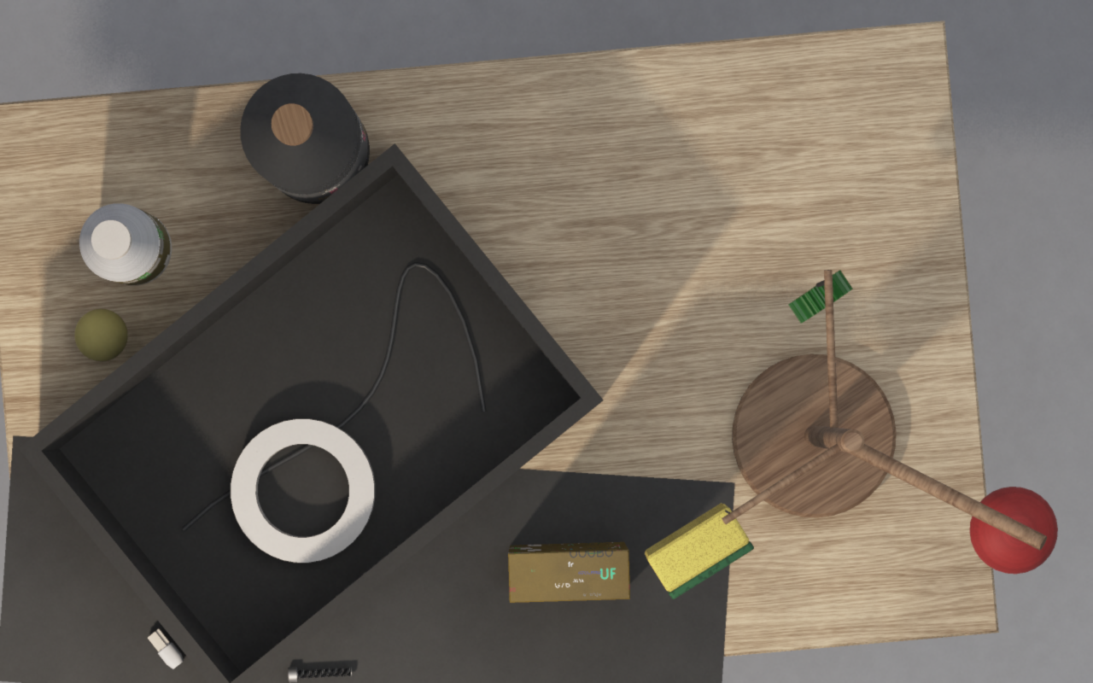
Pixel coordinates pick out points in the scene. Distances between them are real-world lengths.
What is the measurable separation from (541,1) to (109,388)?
42.27 inches

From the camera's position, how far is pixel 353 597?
122.06 inches

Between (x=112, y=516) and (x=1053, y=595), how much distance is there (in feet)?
3.97

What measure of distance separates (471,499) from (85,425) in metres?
0.33

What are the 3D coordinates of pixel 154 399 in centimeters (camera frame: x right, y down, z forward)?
(-31.9, 4.8, 321.9)

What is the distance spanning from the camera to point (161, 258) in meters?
3.16

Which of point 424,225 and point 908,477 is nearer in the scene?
point 908,477

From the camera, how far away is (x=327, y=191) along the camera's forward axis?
309.3 centimetres

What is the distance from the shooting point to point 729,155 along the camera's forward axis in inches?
127.00

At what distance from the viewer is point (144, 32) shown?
4045 millimetres

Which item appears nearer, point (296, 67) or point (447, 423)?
point (447, 423)

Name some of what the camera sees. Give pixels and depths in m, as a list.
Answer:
- box [569,572]: 3.049 m
- sponge [698,551]: 2.950 m

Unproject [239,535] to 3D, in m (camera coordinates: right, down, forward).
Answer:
(-0.250, 0.158, 3.218)

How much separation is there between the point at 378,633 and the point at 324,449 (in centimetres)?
15.9

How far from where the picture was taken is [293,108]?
291.5cm

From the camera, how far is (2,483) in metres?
4.04

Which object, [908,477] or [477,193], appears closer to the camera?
[908,477]

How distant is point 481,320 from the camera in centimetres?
322.0
